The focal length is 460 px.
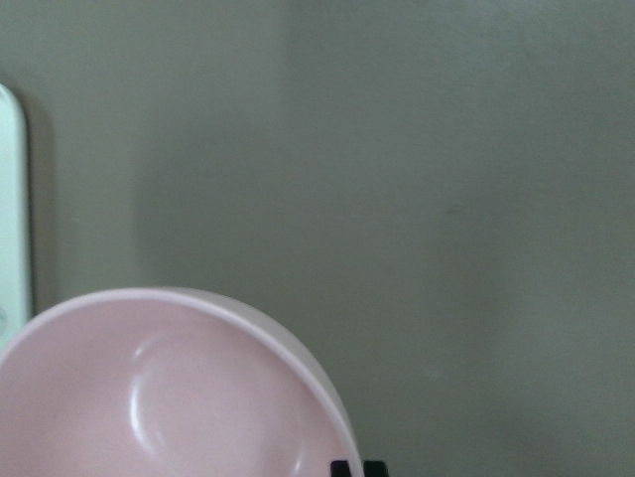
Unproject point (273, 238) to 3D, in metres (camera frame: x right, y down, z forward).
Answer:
(-0.028, 0.001, 0.279)

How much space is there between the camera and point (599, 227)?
0.778 ft

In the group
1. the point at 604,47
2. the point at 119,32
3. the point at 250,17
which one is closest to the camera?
the point at 604,47

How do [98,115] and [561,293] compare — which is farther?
[98,115]

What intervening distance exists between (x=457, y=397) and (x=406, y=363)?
0.03 m

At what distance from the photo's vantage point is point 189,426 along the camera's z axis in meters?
0.21

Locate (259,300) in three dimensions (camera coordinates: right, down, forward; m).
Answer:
(-0.037, 0.039, 0.284)

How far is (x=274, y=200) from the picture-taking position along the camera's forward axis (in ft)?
0.91

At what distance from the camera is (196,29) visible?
282 millimetres

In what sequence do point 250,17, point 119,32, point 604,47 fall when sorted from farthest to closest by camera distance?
1. point 119,32
2. point 250,17
3. point 604,47

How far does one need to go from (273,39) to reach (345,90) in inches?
2.14

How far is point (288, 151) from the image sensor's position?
0.27m

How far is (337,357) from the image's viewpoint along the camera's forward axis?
10.79 inches

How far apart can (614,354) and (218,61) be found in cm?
27.7

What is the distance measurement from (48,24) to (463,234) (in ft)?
0.99

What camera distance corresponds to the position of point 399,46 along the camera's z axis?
0.25m

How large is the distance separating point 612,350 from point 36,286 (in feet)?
1.20

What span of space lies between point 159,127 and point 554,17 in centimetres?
23.4

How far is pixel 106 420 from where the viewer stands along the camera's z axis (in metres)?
0.20

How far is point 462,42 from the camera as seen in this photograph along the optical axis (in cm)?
24.7

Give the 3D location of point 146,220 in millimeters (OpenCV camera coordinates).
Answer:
(-113, -11, 300)

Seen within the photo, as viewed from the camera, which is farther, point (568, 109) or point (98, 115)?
point (98, 115)

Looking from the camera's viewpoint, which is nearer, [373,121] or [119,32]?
[373,121]
